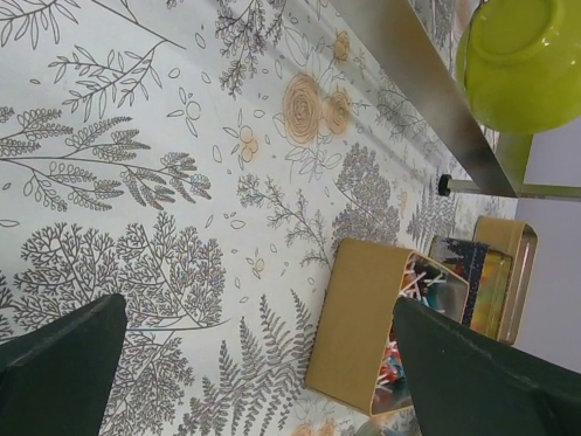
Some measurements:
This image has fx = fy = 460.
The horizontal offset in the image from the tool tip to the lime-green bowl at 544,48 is 0.176 m right.
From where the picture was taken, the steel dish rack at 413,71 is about 0.223 m away.
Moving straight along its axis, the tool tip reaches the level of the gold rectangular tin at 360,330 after 0.073 m.
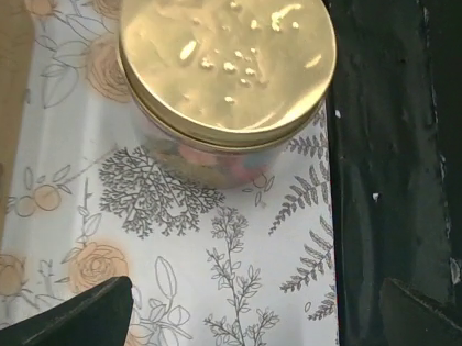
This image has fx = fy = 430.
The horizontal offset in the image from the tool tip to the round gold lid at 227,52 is 0.011 m left.
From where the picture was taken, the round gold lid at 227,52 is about 0.159 m away.
